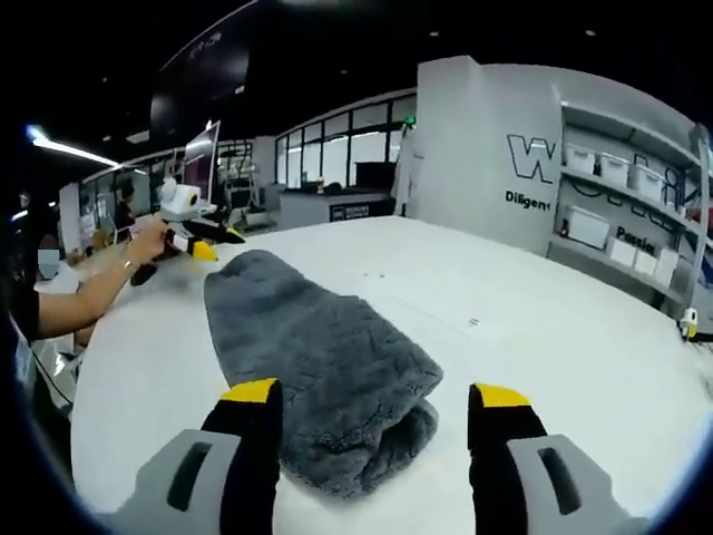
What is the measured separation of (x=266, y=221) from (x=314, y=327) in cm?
472.7

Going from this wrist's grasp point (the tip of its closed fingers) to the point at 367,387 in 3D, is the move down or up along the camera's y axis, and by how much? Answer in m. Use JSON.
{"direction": "down", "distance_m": 0.026}

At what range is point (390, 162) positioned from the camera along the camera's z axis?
3.520m

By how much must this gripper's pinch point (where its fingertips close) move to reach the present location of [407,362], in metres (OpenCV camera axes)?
(0.018, 0.011, 0.047)

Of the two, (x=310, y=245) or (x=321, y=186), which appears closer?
(x=310, y=245)

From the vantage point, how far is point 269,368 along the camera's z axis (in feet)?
0.630

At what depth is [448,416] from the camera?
0.607 ft

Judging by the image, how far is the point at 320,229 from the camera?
0.838m

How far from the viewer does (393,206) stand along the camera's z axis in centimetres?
265.7

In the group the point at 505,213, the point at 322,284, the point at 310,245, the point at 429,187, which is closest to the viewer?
the point at 322,284

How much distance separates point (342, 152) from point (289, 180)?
229.5 centimetres

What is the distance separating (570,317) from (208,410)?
582 millimetres

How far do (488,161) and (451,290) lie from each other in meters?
2.347

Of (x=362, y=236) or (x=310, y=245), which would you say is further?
(x=362, y=236)

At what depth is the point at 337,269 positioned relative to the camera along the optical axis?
0.495 metres

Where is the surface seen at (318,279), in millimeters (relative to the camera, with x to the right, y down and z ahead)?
(-98, 3, 446)

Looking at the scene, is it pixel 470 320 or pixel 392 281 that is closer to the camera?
pixel 470 320

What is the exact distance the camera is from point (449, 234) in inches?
33.90

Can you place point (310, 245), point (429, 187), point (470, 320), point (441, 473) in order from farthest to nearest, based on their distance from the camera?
point (429, 187), point (310, 245), point (470, 320), point (441, 473)

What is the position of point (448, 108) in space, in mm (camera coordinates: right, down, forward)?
(895, -1919, 2060)

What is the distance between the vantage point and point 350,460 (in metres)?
0.123

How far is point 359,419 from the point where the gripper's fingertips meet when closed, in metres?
0.048

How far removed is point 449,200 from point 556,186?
133.7cm

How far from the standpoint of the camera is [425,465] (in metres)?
0.140

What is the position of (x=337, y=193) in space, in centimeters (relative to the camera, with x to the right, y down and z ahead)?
(-34.3, -89.6, 237.6)

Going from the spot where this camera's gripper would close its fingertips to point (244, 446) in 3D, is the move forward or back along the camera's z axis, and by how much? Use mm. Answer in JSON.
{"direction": "back", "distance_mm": 70}

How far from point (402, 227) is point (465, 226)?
6.130 feet
